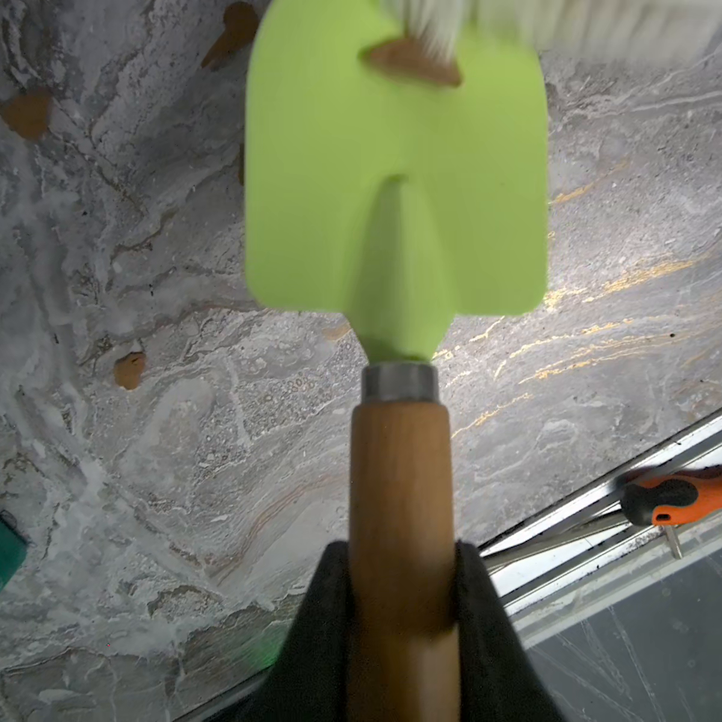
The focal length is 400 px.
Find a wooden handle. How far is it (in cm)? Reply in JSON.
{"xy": [404, 638], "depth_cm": 6.8}
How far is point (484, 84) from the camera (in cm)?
9.4
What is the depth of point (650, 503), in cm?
23.8
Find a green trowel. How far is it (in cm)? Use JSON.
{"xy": [396, 174], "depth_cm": 9.5}
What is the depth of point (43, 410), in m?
0.238
